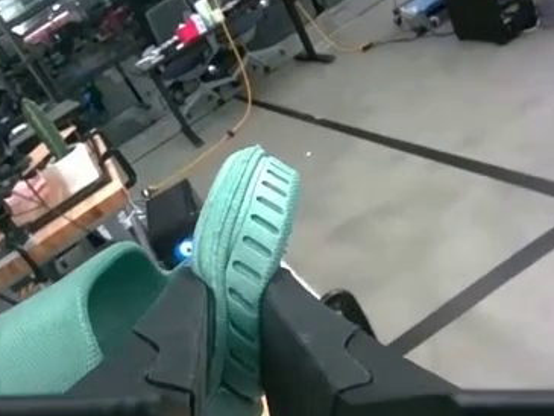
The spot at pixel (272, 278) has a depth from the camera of 0.10 m.
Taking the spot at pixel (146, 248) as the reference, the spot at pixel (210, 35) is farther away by 2.24 m.
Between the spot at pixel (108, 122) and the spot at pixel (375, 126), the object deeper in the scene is the spot at pixel (108, 122).
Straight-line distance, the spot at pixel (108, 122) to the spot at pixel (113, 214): 3.58 m.
